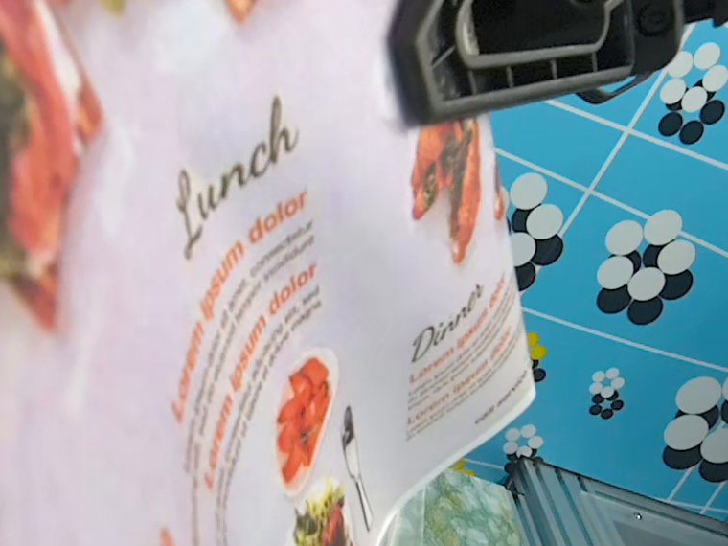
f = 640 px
What depth does the camera see the surface at (626, 51) at?
6.6 inches
Pick the nearer of the surface at (692, 443) and the surface at (172, 116).
The surface at (172, 116)
Looking at this photo, what's the depth of the sheet @ (186, 390)?
3.0 inches
Which is farther out, the surface at (692, 227) or the surface at (106, 79)?
The surface at (692, 227)
From where this photo was taken, how far away is the surface at (547, 341)?
30.0 inches
Judging from the image, how far is the sheet @ (186, 390) from the surface at (626, 51)?
5.3 inches
